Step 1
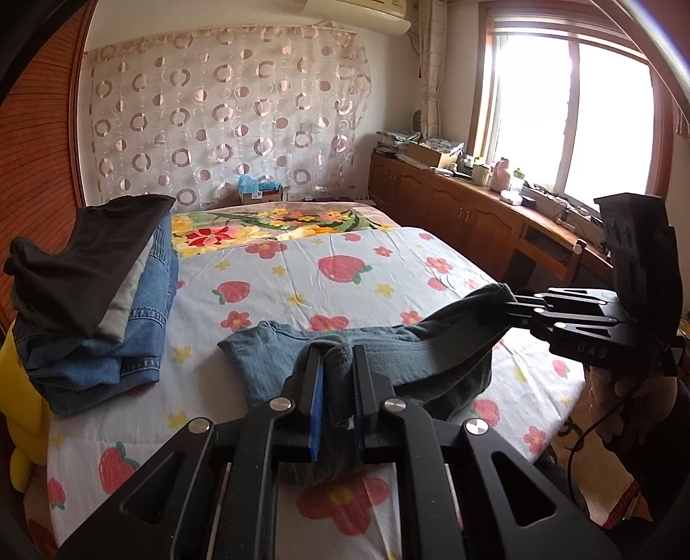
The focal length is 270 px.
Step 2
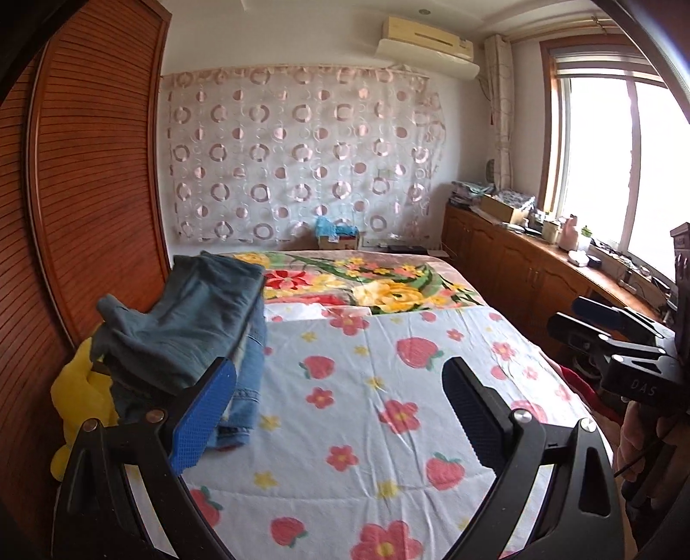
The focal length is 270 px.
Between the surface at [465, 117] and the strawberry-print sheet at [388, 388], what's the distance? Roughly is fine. 234 cm
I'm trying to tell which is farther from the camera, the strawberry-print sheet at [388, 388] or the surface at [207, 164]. the surface at [207, 164]
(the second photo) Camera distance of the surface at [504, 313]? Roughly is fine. 154 cm
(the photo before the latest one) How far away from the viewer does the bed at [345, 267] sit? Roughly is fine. 40 cm
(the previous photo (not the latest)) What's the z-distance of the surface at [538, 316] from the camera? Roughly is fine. 13 cm
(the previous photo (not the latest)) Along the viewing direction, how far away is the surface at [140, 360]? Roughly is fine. 19 cm
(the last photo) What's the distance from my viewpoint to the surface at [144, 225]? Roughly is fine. 87 cm
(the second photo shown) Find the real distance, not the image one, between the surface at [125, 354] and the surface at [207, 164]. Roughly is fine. 193 cm
